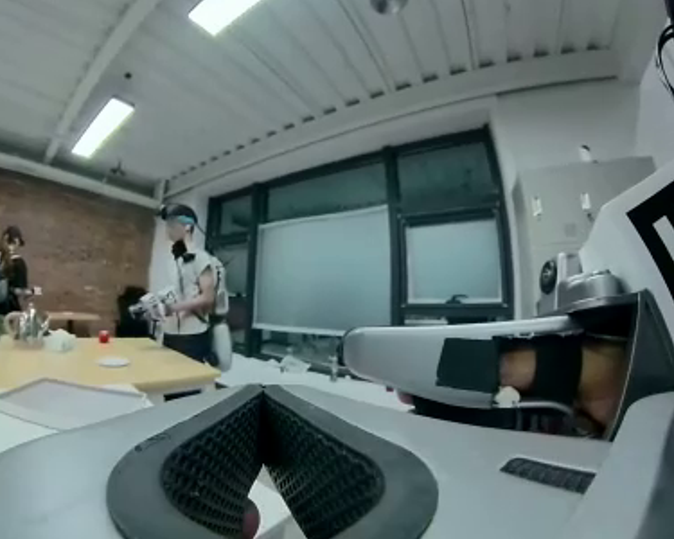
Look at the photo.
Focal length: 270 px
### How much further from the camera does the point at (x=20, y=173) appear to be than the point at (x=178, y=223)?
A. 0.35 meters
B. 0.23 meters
A. 0.35 meters

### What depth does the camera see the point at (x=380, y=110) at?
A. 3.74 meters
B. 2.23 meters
B. 2.23 meters

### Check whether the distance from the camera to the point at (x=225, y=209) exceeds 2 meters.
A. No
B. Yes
B. Yes

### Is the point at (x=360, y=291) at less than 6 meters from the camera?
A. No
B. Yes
B. Yes

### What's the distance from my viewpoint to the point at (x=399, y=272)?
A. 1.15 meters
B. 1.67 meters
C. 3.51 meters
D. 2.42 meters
D. 2.42 meters

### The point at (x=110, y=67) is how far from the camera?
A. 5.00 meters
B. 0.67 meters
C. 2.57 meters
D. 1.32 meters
D. 1.32 meters

